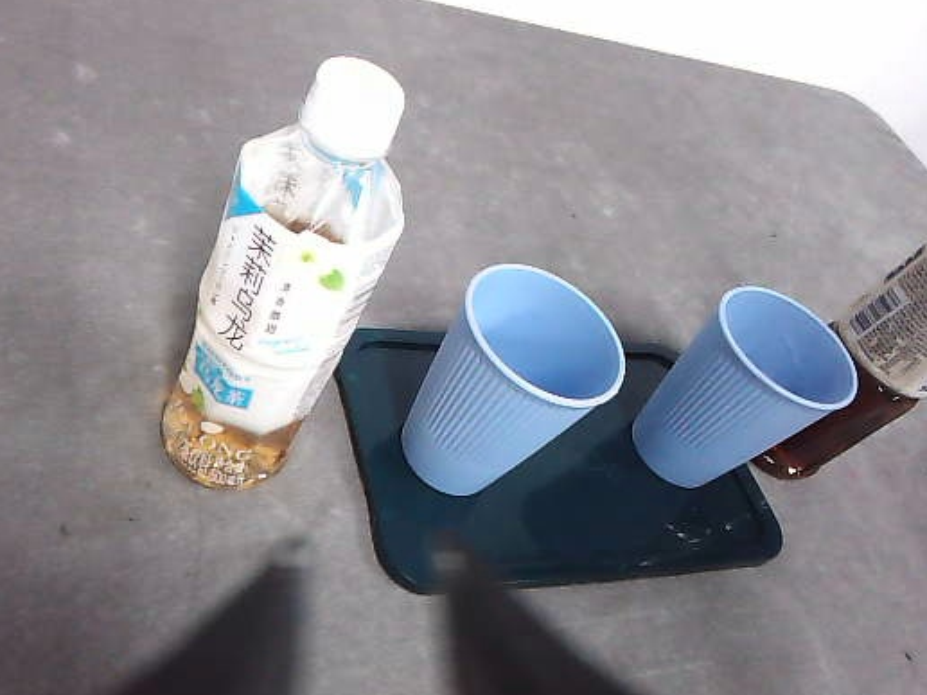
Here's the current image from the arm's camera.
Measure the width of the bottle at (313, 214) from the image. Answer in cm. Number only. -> 5.8
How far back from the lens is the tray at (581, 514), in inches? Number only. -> 18.0
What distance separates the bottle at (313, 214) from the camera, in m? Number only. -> 0.271
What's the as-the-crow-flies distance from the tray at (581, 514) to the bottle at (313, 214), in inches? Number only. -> 10.5
